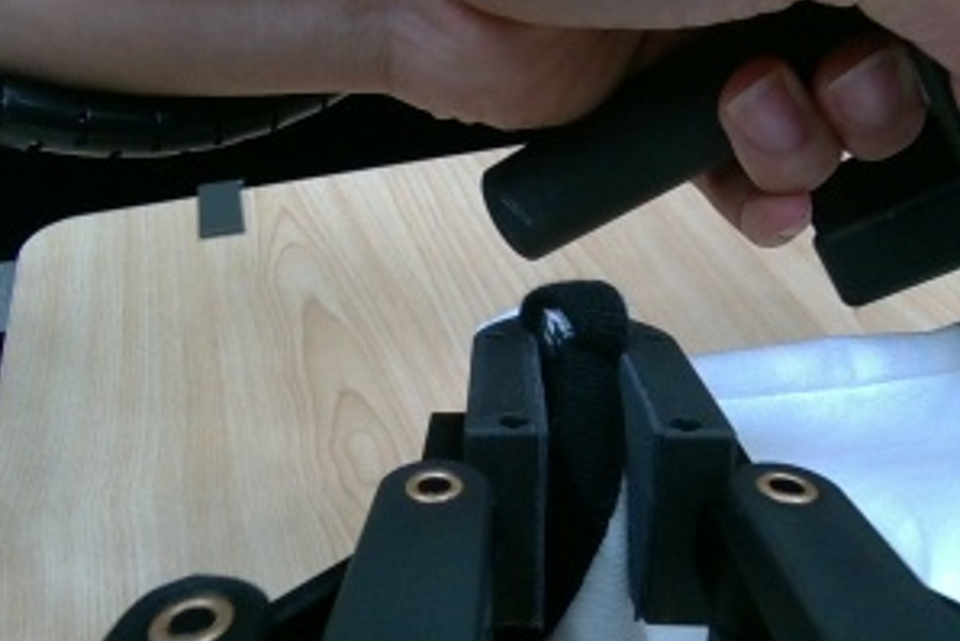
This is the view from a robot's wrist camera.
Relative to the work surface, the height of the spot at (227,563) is zero inches.
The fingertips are five inches off the work surface.
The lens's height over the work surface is eight inches.
